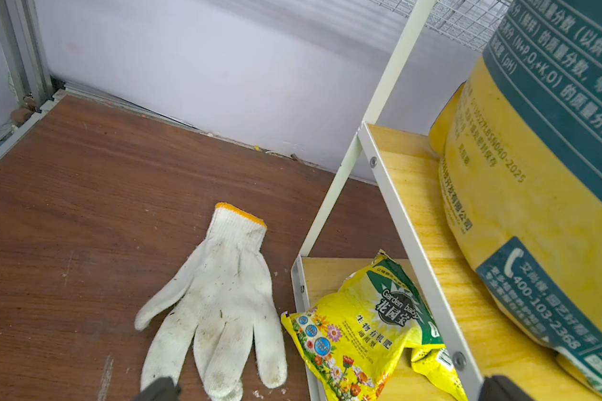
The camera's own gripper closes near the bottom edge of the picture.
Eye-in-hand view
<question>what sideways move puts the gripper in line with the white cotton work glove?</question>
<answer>left by 4.0 inches</answer>
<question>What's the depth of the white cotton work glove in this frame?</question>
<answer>roughly 12.2 inches</answer>
